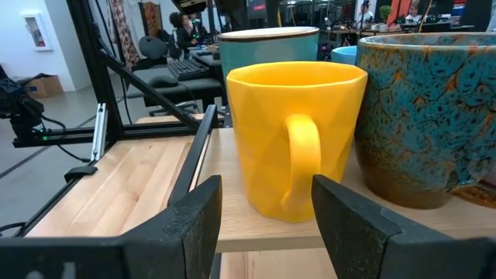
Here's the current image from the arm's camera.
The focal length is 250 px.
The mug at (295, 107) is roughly 7.3 cm across.
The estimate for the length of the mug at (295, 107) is 11.9 cm.
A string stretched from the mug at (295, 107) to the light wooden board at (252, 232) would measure 9.1 cm.
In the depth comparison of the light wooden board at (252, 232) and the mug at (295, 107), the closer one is the mug.
